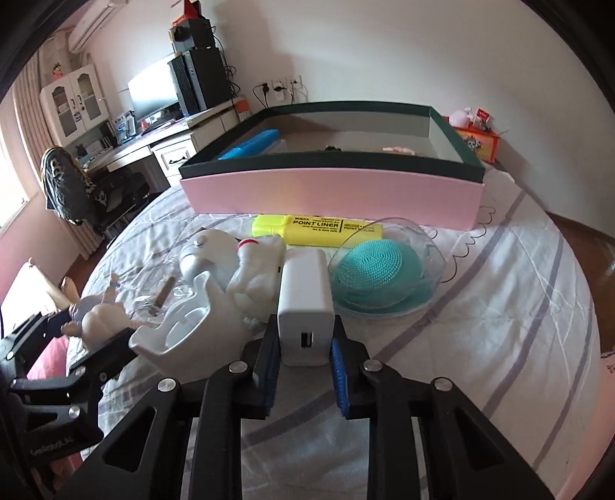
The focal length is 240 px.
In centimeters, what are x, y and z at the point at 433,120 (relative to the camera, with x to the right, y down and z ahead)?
(18.6, -20.4, 25.4)

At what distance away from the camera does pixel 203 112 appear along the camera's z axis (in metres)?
0.889

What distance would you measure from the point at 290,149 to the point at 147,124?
1795 mm

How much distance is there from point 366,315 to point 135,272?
0.207 meters

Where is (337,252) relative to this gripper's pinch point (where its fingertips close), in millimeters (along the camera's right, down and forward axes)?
(21, -43, 24)

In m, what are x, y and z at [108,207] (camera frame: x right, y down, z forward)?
(-1.330, -0.382, 1.184)

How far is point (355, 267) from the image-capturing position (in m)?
0.125

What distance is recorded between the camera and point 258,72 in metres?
0.989

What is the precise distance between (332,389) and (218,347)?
58mm

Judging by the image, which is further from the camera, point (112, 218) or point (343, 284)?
point (112, 218)

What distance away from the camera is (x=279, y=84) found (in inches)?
40.61

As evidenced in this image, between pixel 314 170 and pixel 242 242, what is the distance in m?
0.085

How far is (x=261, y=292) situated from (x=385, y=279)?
6.1cm

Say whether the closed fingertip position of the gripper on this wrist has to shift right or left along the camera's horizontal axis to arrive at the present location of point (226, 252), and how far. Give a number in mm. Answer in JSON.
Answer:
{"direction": "left", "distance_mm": 42}

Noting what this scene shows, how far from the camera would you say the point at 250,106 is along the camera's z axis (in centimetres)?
115.0

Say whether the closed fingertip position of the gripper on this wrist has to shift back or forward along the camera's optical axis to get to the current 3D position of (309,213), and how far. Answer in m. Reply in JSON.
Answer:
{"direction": "forward", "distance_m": 0.069}

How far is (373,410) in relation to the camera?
2.47 inches

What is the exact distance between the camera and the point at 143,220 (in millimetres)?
255

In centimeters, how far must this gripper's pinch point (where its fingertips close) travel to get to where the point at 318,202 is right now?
10.5

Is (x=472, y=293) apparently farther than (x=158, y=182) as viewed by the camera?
No

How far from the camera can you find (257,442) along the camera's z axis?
88mm

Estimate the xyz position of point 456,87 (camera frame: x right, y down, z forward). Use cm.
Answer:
(79.2, -90.6, 76.7)

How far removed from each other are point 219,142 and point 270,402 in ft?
0.924

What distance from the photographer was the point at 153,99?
1.032 m

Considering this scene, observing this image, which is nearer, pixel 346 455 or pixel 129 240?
pixel 346 455

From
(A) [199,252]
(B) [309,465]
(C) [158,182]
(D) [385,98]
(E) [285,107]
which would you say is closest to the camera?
(B) [309,465]

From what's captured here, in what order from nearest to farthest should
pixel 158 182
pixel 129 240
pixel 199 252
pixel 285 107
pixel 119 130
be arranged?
pixel 199 252, pixel 129 240, pixel 285 107, pixel 119 130, pixel 158 182
